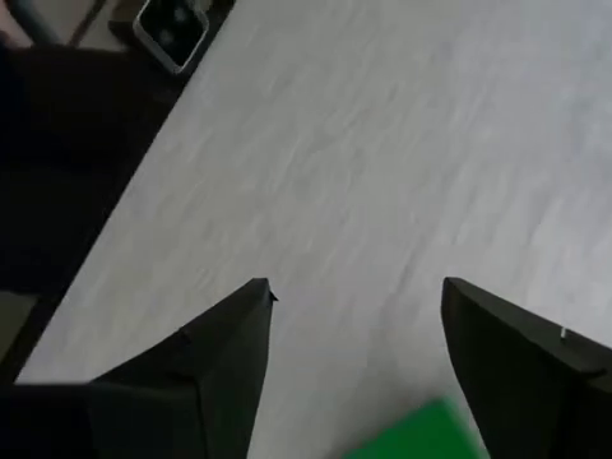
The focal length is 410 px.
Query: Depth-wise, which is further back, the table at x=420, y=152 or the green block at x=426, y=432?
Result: The table.
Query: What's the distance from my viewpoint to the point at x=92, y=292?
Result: 24.8 centimeters.
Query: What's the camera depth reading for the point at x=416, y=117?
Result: 21.8 centimeters.
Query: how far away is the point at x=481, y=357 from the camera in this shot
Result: 8.6 centimeters.
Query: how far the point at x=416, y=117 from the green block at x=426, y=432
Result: 15.0 centimeters.
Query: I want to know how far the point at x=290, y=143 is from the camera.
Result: 23.8 centimeters.
